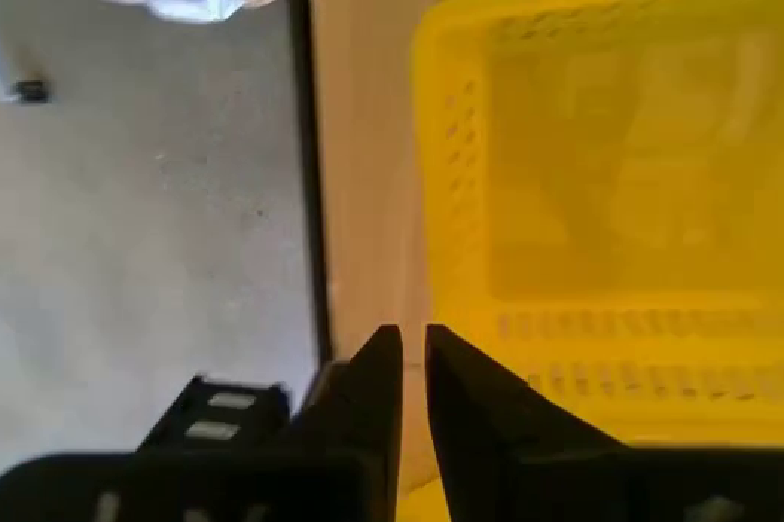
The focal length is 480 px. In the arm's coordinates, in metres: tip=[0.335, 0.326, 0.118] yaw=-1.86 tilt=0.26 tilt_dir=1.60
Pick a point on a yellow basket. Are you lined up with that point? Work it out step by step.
Yellow basket: at (633, 121)
Spot straight below the gripper: (455, 219)
Error right in the picture ≈ 0.057 m
Error up in the picture ≈ 0.039 m
Picture right, in the arm's axes = (cos(yaw), sin(yaw)) = (cos(-1.86), sin(-1.86)) = (-0.285, -0.958)
Picture up, in the arm's axes = (-sin(yaw), cos(yaw)) = (0.958, -0.285)
Move = error right × picture right + error up × picture up = 0.057 × (-0.285, -0.958) + 0.039 × (0.958, -0.285) = (0.021, -0.066) m
Goal = tip + move = (0.335, 0.326) + (0.021, -0.066) = (0.356, 0.260) m
Distance to move = √(0.021² + (-0.066)²) = 0.069 m
Lined up (within 0.02 m)? 0.069 ≥ 0.02, so no
